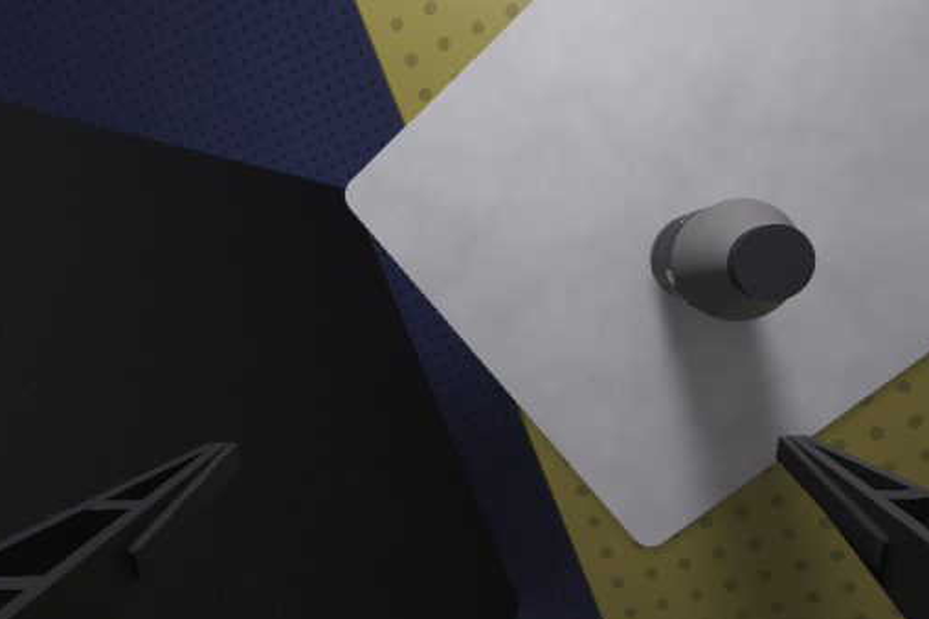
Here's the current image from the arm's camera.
If the gripper were to line up with the bottle, would it shift left or right? -> right
Does point (893, 173) lie on the left-hand or right-hand side of the gripper? -> right
distance gripper fingertips→point (492, 90) (cm)? -> 35.2 cm
In which direction and by how much should the end effector translate sideways to align with point (906, 348) (cm)? -> right by 26.9 cm
Along the approach direction, how far is the bottle past the fingertips (cm)? -> 12.4 cm
Point (906, 348) — how far ahead of the fingertips along the approach axis (cm)? -> 27.1 cm
How far should I advance the hand so its fingertips are level with point (893, 173) (cm)? -> 29.1 cm
Based on the wrist camera, what up or down move of the end effector aligns it with the bottle (cm)? -> up by 1.6 cm
